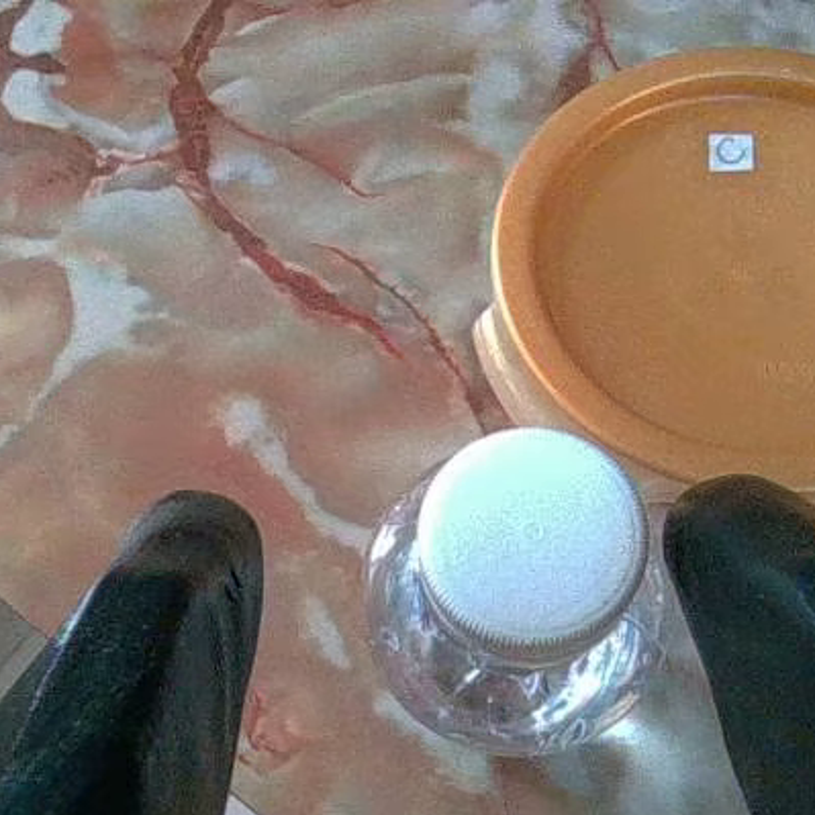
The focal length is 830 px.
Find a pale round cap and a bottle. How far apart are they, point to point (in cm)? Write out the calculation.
Pale round cap: pixel (530, 519), depth ≈ 9.8 cm
Bottle: pixel (515, 583), depth ≈ 9.7 cm
Gap in the image plane ≈ 0.8 cm
Depth gap = 9.8 - 9.7 = 0.1 cm
Straight-line distance = √(gap in the image plane² + depth gap²) = √(0.8² + 0.1²) = 0.8 cm
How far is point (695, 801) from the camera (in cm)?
20.3
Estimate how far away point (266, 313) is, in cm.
26.2
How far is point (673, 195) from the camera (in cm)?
21.3
